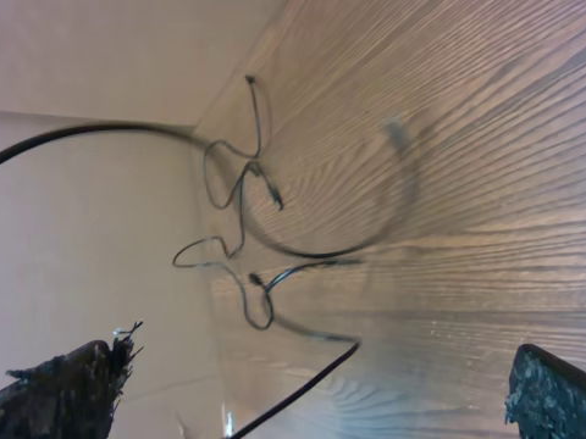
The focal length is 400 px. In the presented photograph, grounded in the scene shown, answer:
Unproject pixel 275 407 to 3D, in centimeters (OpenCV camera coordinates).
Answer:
(-3.1, 34.4, 72.7)

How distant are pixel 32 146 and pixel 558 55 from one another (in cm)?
95.4

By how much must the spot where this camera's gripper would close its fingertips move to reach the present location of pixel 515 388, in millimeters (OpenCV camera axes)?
(47, 6, -4)

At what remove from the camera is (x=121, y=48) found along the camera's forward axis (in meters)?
0.65

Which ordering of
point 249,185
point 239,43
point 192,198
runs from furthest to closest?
1. point 192,198
2. point 249,185
3. point 239,43

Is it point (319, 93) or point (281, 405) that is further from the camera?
point (281, 405)

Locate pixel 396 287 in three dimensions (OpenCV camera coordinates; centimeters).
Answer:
(11.3, 7.4, 42.5)

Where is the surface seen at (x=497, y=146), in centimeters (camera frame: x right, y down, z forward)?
(16.6, -5.9, 30.9)

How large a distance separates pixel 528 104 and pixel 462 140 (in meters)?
0.06

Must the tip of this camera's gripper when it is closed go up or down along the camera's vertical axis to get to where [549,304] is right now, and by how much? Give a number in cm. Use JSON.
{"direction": "down", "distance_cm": 2.9}

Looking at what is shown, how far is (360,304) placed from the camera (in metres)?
0.48

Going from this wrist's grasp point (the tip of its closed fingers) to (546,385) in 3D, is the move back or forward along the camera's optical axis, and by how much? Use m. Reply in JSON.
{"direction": "back", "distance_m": 0.017}

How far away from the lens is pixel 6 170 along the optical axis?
2.765 feet

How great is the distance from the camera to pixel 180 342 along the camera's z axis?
3.082 feet

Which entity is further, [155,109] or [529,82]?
[155,109]

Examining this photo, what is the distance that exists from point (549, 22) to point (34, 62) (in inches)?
28.45

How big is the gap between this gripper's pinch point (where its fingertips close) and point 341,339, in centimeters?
45.2

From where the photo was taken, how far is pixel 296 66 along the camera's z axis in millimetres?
566

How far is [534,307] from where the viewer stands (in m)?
0.29

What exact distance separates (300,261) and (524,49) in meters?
0.40

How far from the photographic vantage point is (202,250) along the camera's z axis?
1.01 metres

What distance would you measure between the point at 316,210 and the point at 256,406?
1.552 ft

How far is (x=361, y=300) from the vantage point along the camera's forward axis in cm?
47.8

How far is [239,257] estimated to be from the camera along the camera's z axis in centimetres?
80.9

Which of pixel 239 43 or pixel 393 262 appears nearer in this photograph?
pixel 393 262

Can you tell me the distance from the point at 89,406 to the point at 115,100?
33.32 inches

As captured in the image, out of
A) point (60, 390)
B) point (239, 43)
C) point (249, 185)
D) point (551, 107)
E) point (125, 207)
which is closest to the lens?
point (60, 390)
